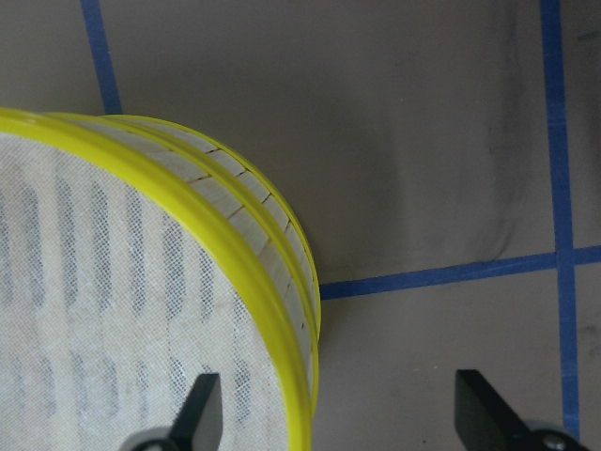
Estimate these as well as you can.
camera depth of point <221, 54>:
0.234 m
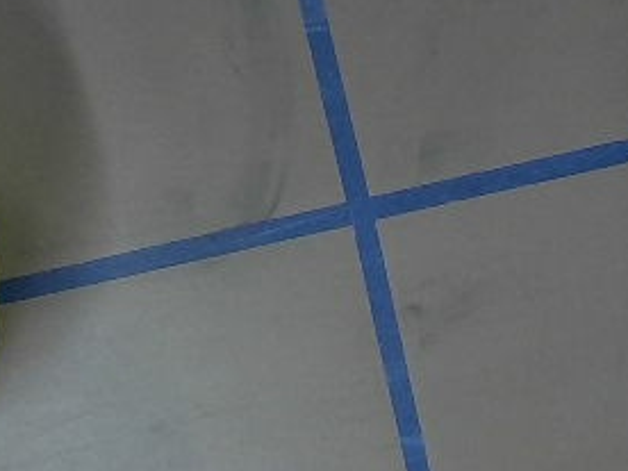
camera depth of point <590, 372>:
0.446 m
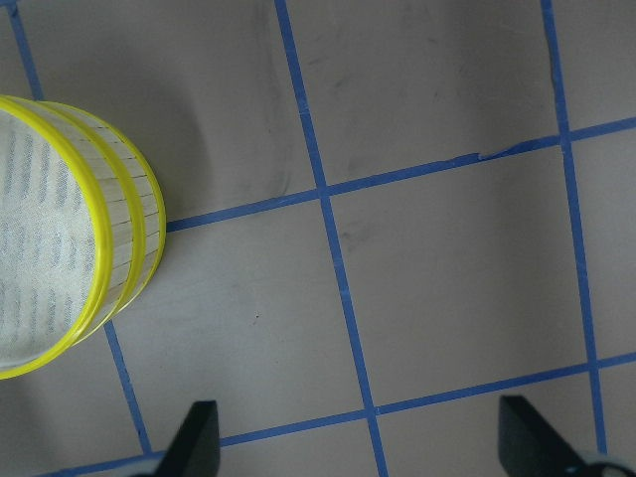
camera depth of point <331, 182>:
0.442 m
